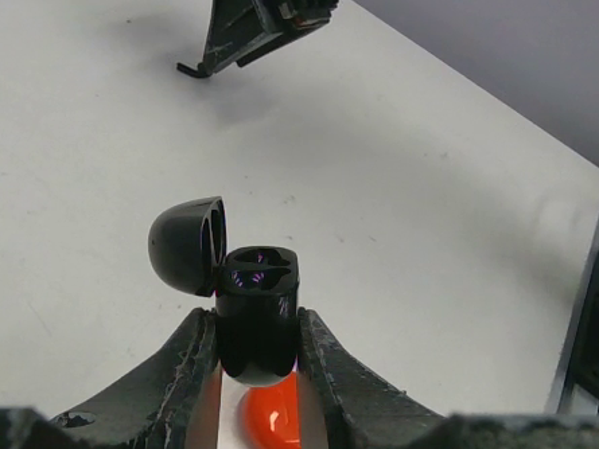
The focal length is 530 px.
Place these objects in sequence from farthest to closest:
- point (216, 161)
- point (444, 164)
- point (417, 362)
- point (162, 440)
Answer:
point (444, 164) → point (216, 161) → point (417, 362) → point (162, 440)

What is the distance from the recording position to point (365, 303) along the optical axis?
371 mm

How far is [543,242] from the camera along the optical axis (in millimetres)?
513

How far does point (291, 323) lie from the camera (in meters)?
0.125

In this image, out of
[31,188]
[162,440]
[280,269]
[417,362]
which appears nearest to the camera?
[162,440]

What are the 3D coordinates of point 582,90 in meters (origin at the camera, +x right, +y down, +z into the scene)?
(0.348, -0.164, 0.687)

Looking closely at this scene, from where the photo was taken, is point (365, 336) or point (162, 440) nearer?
point (162, 440)

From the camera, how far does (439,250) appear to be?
443 mm

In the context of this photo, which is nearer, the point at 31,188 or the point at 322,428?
the point at 322,428

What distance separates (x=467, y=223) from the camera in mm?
486

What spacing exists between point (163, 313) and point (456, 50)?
58.6cm

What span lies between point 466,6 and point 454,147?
24.4 centimetres

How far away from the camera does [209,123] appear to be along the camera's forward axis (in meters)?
0.436

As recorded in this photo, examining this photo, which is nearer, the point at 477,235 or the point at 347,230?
the point at 347,230

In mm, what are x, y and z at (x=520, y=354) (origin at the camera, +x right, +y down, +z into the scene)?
(164, 97, 399)

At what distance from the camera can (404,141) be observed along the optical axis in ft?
1.756

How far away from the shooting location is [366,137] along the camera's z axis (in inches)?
20.26

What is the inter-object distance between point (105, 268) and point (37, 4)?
0.287 m

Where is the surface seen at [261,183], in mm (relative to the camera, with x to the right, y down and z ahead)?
(-30, -31, 411)

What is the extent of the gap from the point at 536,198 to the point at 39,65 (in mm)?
484

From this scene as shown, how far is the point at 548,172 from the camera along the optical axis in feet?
2.015

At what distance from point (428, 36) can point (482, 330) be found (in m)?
0.472

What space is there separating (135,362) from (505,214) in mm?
386
